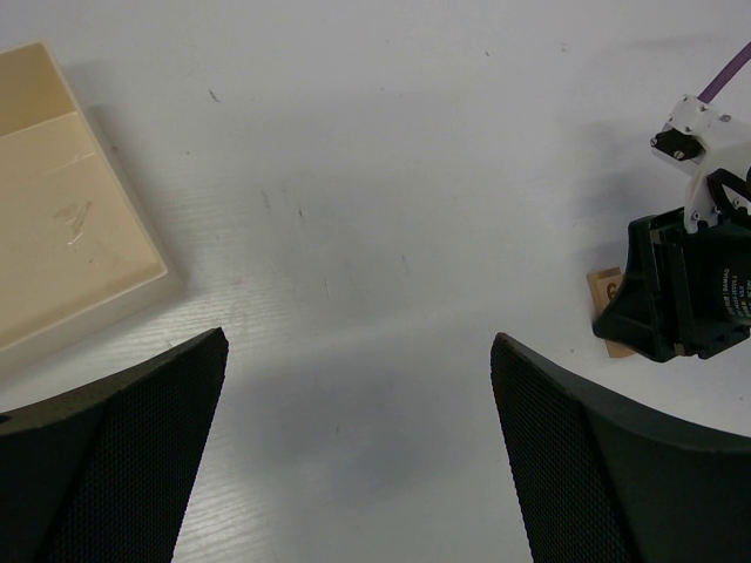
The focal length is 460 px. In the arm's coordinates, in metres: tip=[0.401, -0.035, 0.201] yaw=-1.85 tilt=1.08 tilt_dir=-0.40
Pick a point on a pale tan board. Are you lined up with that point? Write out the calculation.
Pale tan board: pixel (603, 282)
Where the gripper would land if lowered vertically: (307, 354)
Offset right in the image ≈ 0.239 m
Offset up in the image ≈ 0.065 m
Image right, in the arm's axes = (cos(yaw), sin(yaw)) = (cos(-1.85), sin(-1.85)) = (-0.276, -0.961)
Image up, in the arm's axes = (-sin(yaw), cos(yaw)) = (0.961, -0.276)
Move = offset right × image right + offset up × image up = 0.239 × (-0.276, -0.961) + 0.065 × (0.961, -0.276) = (-0.003, -0.248) m
Target = tip + move = (0.401, -0.035) + (-0.003, -0.248) = (0.398, -0.283) m
Distance to move = √((-0.003)² + (-0.248)²) = 0.248 m
Lined up (within 0.02 m)? 0.248 ≥ 0.02, so no
